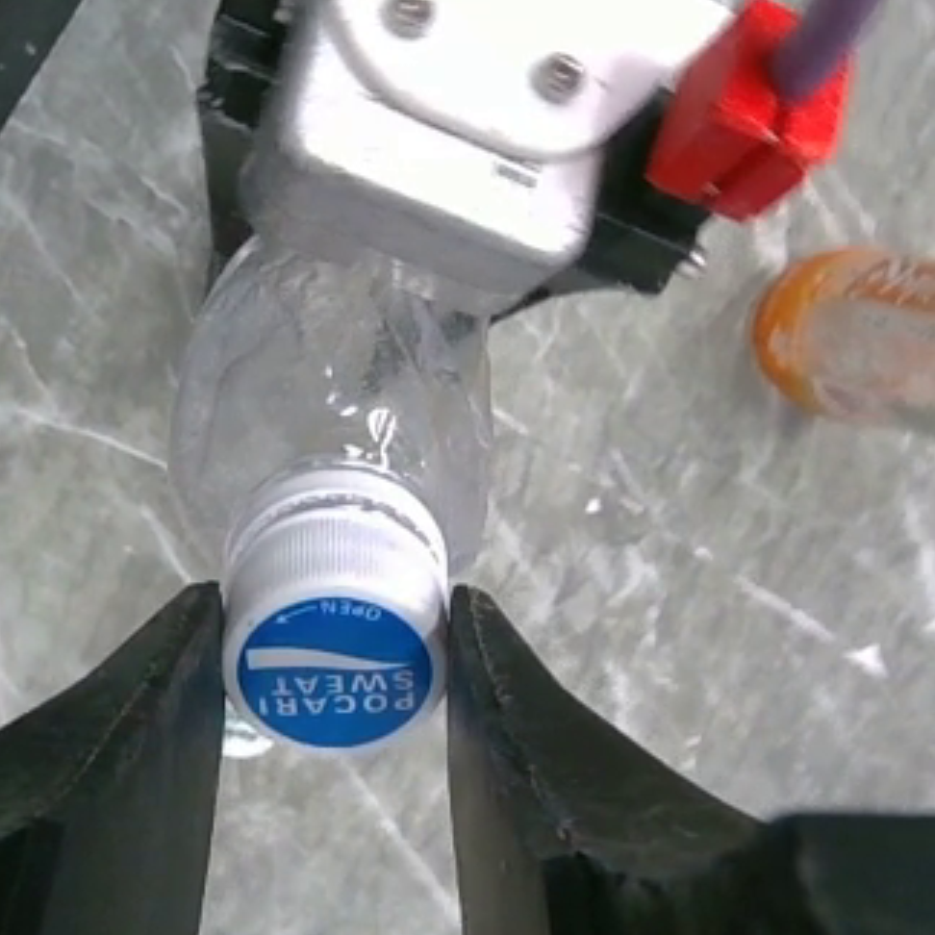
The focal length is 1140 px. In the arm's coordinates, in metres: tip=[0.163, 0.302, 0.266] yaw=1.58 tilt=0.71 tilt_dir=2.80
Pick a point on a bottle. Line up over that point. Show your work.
Bottle: pixel (336, 411)
Where the gripper would land: (333, 615)
Gap right in the image ≈ 0.006 m
Gap up in the image ≈ 0.024 m
Image right, in the arm's axes = (cos(yaw), sin(yaw)) = (cos(1.58), sin(1.58)) = (-0.009, 1.000)
Image up, in the arm's axes = (-sin(yaw), cos(yaw)) = (-1.000, -0.009)
Move = gap right × image right + gap up × image up = 0.006 × (-0.009, 1.000) + 0.024 × (-1.000, -0.009) = (-0.024, 0.006) m
Goal = tip + move = (0.163, 0.302) + (-0.024, 0.006) = (0.139, 0.308) m
Length of the move = √((-0.024)² + 0.006²) = 0.025 m
Lined up before moving (within 0.02 m)? 0.025 ≥ 0.02, so no
